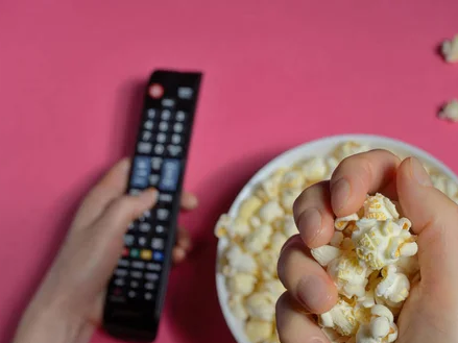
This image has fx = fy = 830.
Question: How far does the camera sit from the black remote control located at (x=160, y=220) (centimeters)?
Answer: The z-distance from the camera to the black remote control located at (x=160, y=220) is 61.8 centimetres.

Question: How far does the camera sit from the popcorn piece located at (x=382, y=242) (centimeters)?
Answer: The z-distance from the camera to the popcorn piece located at (x=382, y=242) is 43.7 centimetres.

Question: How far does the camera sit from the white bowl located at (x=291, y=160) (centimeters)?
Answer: The z-distance from the camera to the white bowl located at (x=291, y=160) is 59.8 centimetres.

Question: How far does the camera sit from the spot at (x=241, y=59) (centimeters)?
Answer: The z-distance from the camera to the spot at (x=241, y=59) is 68.5 centimetres.

